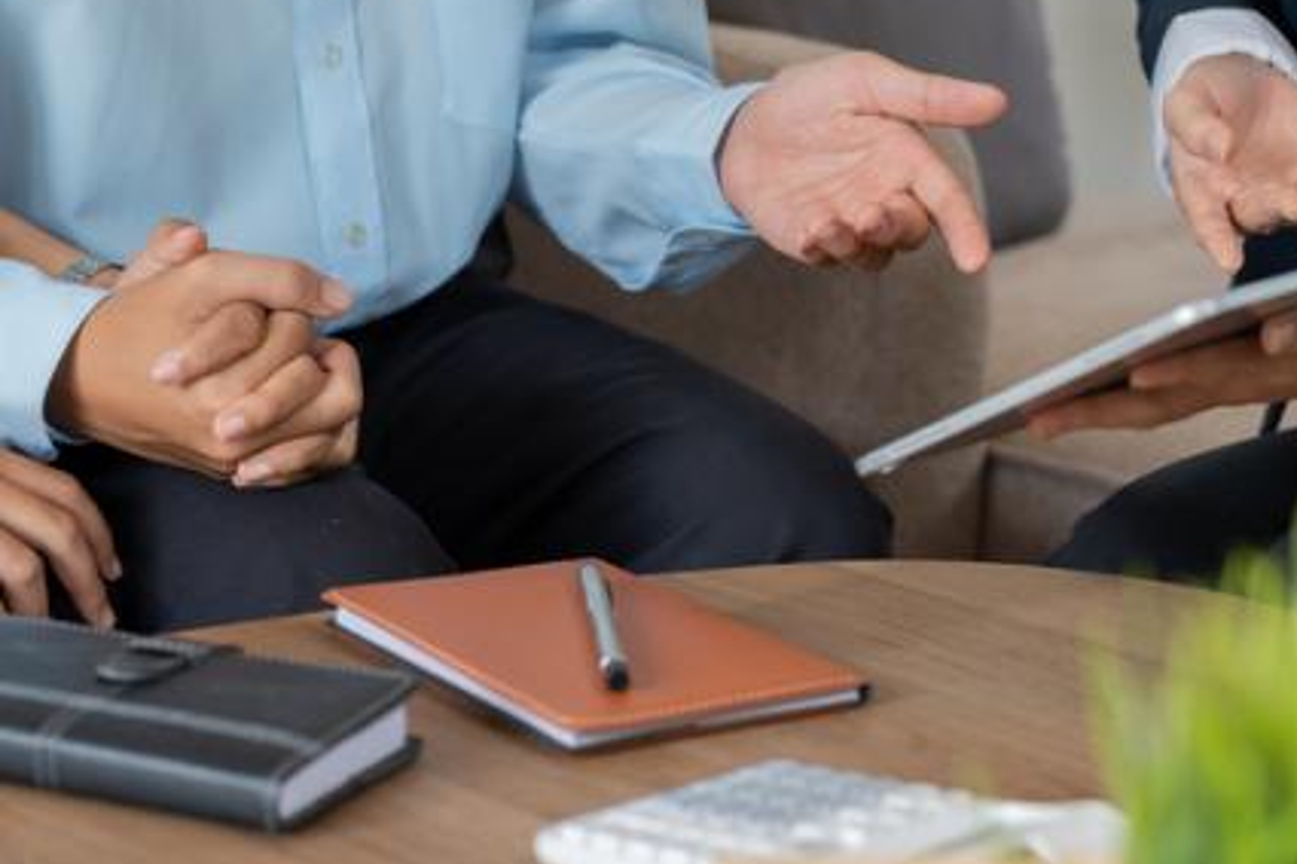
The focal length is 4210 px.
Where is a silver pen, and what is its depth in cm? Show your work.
Position in the image: (605, 627)
Opposite edges: (587, 563), (621, 688)
Span in pixels = √((621 - 587)² + (688 - 563)²) = 130 px
Actual span ≈ 5.7 cm
Distance from the camera = focal length × actual span / span in pixels = 4210 × 5.7 / 130 = 184.6 cm
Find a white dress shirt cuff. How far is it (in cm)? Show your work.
Position in the image: (1213, 44)
Opposite edges: (1152, 111), (1264, 19)
Span in pixels = √((1264 - 1152)² + (111 - 19)²) = 145 px
Actual span ≈ 8.3 cm
Distance from the camera = focal length × actual span / span in pixels = 4210 × 8.3 / 145 = 241.0 cm
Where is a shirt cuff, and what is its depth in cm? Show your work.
Position in the image: (703, 193)
Opposite edges: (691, 288), (709, 96)
Span in pixels = √((709 - 691)² + (288 - 96)²) = 193 px
Actual span ≈ 10.8 cm
Distance from the camera = focal length × actual span / span in pixels = 4210 × 10.8 / 193 = 235.6 cm
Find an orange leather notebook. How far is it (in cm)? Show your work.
Position in the image: (556, 654)
Opposite edges: (325, 599), (868, 691)
Span in pixels = √((868 - 325)² + (691 - 599)²) = 551 px
Actual span ≈ 24.6 cm
Distance from the camera = focal length × actual span / span in pixels = 4210 × 24.6 / 551 = 188.0 cm
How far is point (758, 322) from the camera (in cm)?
280.6
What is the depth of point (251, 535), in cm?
212.7
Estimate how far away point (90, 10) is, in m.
2.254
